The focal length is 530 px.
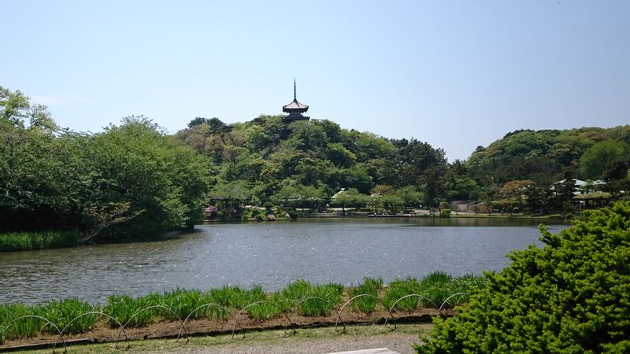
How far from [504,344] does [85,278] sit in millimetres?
16591

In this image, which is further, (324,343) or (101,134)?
(101,134)

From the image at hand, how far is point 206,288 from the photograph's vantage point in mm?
15930

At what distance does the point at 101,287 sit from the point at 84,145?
18.9m

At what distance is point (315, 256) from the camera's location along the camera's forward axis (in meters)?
23.8

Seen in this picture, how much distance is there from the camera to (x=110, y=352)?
778cm

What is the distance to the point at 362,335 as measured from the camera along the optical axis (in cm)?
855

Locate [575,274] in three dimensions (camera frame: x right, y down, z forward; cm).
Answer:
(199, 75, 404)

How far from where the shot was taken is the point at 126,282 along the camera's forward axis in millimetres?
16938

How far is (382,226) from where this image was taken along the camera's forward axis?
152 ft

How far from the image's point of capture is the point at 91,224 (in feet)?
98.0

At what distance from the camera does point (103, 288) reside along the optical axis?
1595cm

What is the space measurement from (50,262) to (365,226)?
2811cm

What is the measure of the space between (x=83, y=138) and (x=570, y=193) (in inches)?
1650

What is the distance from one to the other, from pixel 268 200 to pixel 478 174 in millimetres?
29427

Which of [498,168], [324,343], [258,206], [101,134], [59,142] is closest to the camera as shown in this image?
[324,343]

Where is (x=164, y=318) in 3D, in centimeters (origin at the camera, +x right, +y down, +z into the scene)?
(-267, 251, 937)

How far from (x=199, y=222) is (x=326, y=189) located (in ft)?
74.9

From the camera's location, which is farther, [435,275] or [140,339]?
[435,275]

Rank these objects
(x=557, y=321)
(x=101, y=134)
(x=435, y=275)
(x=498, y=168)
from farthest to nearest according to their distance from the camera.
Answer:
(x=498, y=168), (x=101, y=134), (x=435, y=275), (x=557, y=321)

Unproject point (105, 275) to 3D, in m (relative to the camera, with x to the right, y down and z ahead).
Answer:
(-7.34, 3.45, 18.41)

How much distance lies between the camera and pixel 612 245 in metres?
4.14

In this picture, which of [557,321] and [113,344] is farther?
[113,344]
